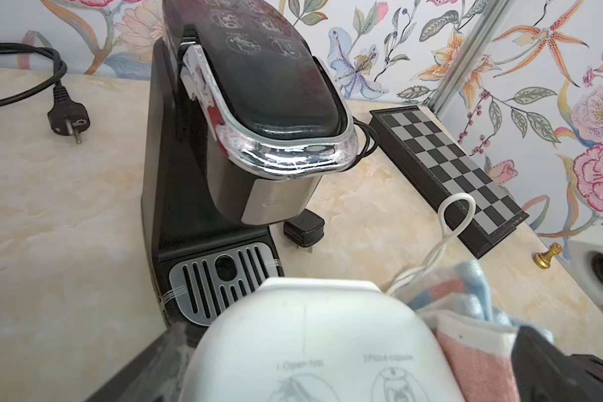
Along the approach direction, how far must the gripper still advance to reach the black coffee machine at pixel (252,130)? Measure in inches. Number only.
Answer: 4.2
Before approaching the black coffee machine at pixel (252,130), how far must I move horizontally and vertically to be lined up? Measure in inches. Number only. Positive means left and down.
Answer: 2.1, -0.7
